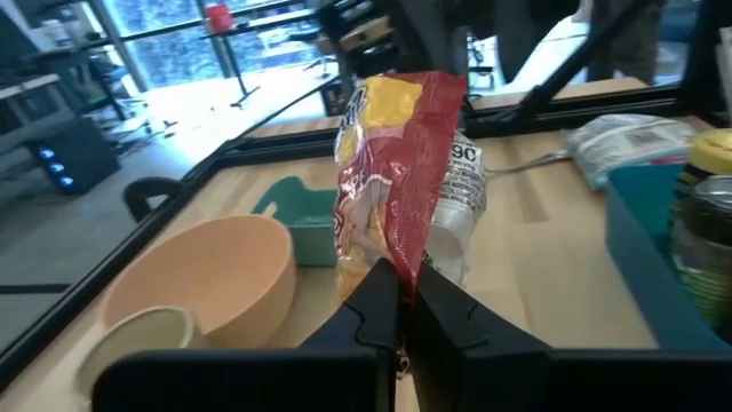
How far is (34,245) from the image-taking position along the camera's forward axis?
8.039 feet

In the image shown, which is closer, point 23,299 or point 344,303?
point 344,303

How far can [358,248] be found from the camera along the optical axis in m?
0.11

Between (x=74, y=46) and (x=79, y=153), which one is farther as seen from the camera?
(x=74, y=46)

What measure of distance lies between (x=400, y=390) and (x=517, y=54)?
221mm

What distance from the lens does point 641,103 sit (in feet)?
1.69

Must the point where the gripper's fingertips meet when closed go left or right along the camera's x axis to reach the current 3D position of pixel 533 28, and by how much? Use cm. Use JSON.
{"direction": "right", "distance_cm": 6.5}

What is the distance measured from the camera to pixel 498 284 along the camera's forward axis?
1.046ft

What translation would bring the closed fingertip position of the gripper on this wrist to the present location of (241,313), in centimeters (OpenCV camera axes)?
(-9.4, 4.9, 13.5)

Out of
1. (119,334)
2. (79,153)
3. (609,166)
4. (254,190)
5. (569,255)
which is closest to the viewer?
(119,334)

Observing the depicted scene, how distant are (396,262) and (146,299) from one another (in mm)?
299

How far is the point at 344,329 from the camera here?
0.06 metres

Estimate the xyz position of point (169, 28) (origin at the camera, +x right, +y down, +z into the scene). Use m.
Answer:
(-2.140, -1.958, 3.952)

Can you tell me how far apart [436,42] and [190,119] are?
4480 millimetres

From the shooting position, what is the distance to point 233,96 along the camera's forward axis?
163.36 inches

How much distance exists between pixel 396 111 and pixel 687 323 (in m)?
0.21

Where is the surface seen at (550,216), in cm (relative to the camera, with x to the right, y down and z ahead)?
(18.7, 0.7, 37.9)

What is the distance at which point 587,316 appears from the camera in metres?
0.28

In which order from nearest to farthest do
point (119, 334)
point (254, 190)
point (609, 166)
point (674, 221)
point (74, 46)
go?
point (119, 334) → point (674, 221) → point (609, 166) → point (254, 190) → point (74, 46)

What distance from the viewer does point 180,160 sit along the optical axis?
318.2 centimetres

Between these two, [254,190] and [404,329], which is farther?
[254,190]

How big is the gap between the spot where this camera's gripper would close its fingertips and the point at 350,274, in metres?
0.01

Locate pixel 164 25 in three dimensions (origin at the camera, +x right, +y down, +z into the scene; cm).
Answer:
(-219.5, -197.6, 393.9)

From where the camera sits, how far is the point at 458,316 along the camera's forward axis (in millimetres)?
69

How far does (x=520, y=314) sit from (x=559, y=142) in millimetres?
307

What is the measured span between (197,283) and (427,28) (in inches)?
11.77

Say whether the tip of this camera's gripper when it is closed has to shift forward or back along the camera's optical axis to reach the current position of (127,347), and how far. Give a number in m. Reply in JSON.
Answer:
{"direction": "forward", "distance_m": 0.089}
